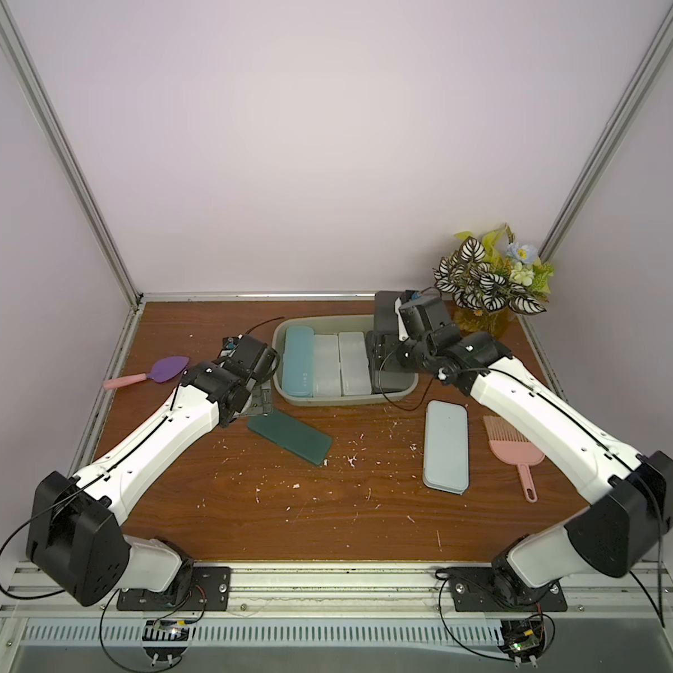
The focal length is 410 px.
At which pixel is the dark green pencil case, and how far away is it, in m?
(299, 437), 0.935 m
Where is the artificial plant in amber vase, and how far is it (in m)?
(488, 279), 0.893 m
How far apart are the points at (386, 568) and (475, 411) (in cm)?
41.5
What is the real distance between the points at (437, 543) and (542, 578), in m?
0.23
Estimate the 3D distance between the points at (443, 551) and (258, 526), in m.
0.37
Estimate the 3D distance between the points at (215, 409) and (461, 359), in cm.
33.5
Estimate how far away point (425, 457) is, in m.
0.90
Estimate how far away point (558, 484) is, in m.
0.88
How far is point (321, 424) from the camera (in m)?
0.97
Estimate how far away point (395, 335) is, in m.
0.72
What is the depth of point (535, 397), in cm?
49.4
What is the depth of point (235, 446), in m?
0.93
